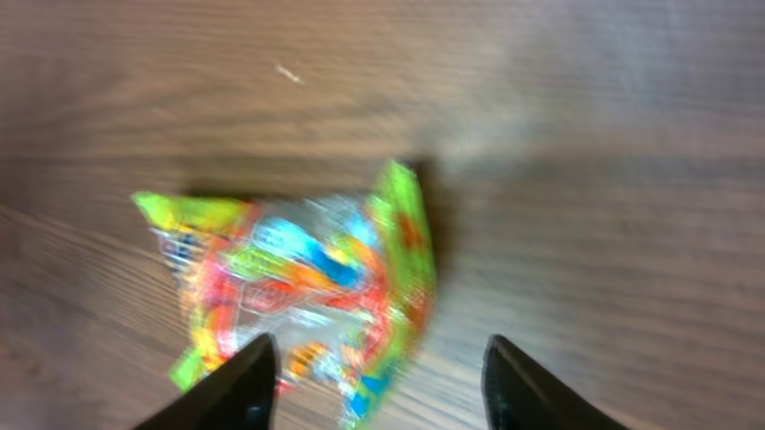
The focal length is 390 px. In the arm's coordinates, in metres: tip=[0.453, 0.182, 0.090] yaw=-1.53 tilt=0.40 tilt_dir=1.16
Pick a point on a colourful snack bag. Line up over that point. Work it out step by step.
Colourful snack bag: pixel (306, 270)
Going straight down, the gripper lands at: (453, 240)
Offset right in the picture ≈ -0.057 m
Offset up in the picture ≈ -0.010 m
Picture right, in the arm's axes = (cos(yaw), sin(yaw)) = (cos(-1.53), sin(-1.53)) = (0.041, -0.999)
Picture up, in the arm's axes = (-sin(yaw), cos(yaw)) = (0.999, 0.041)
Move = offset right × picture right + offset up × picture up = -0.057 × (0.041, -0.999) + (-0.010) × (0.999, 0.041) = (-0.012, 0.057) m
Goal = tip + move = (0.453, 0.182) + (-0.012, 0.057) = (0.441, 0.239) m
Length of the move = √((-0.012)² + 0.057²) = 0.058 m
Lined up already (within 0.02 m)? 0.058 ≥ 0.02, so no
